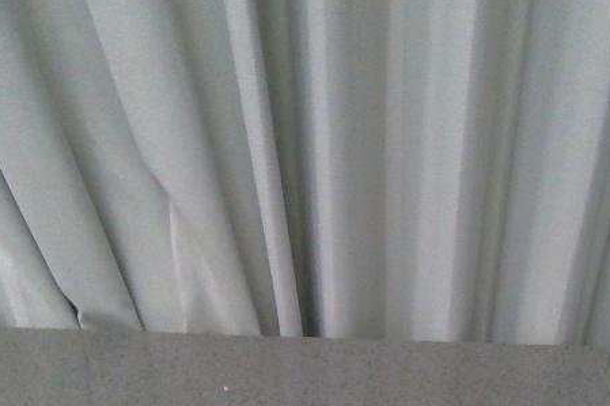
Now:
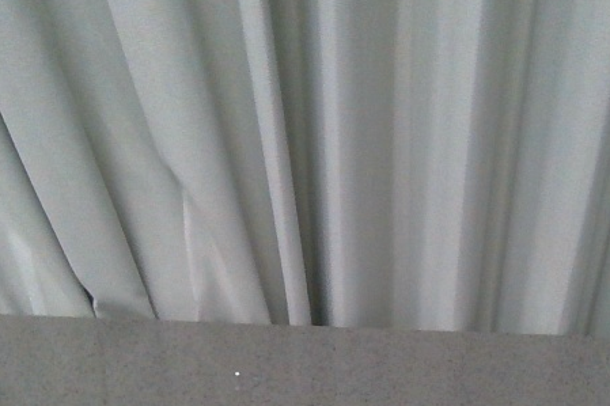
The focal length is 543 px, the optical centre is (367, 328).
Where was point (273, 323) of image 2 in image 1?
[263, 335]
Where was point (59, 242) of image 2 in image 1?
[41, 252]
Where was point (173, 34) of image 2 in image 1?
[156, 39]
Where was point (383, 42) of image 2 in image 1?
[374, 47]
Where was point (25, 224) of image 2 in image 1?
[6, 235]
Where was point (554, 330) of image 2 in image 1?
[552, 340]
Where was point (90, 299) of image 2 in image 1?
[74, 311]
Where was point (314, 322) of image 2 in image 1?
[305, 333]
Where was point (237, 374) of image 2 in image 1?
[225, 388]
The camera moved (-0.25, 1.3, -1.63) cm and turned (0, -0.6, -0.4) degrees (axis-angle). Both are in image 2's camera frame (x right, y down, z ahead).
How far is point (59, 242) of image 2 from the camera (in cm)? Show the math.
Match in image 1: (41, 252)
Lens distortion: small
With the camera's turn undone = (41, 252) rotated by (0, 0.6, 0.4) degrees = (49, 250)
Shift in x = 49 - 59 = -10 px
Pixels from centre = 49 - 367 = -318 px
Depth = (focal length · move right - pixels from centre · move ahead) / shift = (543 · (-0.25) - (-318) · (-1.63)) / (-10) = (-135.75 - 518.34) / (-10) = -654.09 / (-10) = 65.4 cm
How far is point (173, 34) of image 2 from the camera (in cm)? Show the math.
Match in image 1: (156, 39)
Lens distortion: small
With the camera's turn undone = (156, 39) rotated by (0, 0.6, 0.4) degrees = (165, 39)
Shift in x = 165 - 173 = -8 px, too small to triangulate
Depth ≈ 51.5 cm
